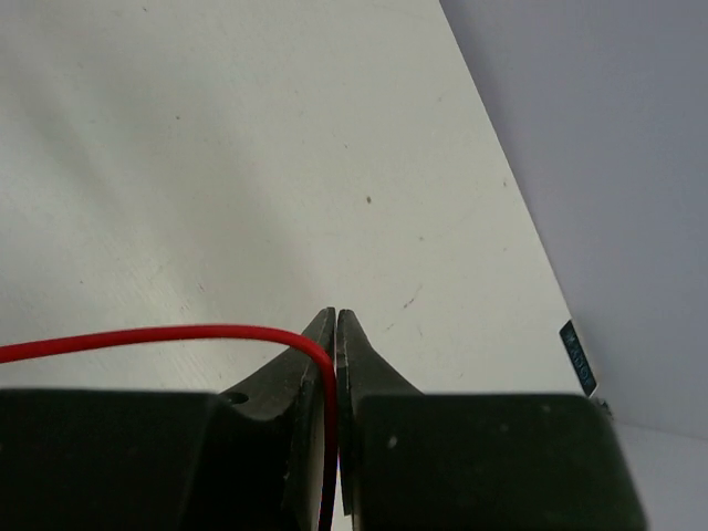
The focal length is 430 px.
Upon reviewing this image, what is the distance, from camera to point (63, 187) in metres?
0.30

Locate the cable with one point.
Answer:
(144, 335)

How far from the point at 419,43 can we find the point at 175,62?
267mm

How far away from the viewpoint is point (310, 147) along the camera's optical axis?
0.40m

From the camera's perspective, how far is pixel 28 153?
290 millimetres

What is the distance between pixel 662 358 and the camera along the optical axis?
20.43 inches

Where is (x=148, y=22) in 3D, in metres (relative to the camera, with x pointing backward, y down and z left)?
(-0.336, -0.196, 0.161)

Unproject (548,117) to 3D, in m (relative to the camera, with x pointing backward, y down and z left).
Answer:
(-0.479, -0.172, -0.216)

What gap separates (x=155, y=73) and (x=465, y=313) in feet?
1.21

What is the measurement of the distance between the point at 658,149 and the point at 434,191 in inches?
8.57

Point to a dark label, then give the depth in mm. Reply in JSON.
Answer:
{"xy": [578, 356], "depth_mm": 576}

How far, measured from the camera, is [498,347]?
0.50 m

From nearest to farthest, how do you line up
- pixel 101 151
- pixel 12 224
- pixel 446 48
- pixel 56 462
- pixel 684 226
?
pixel 56 462 < pixel 12 224 < pixel 101 151 < pixel 684 226 < pixel 446 48

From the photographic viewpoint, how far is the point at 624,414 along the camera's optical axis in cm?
60.3

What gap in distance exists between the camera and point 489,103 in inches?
20.58

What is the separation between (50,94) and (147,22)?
3.73 inches

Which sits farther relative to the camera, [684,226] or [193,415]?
[684,226]

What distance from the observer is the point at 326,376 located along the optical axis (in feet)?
0.31

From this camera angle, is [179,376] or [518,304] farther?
[518,304]
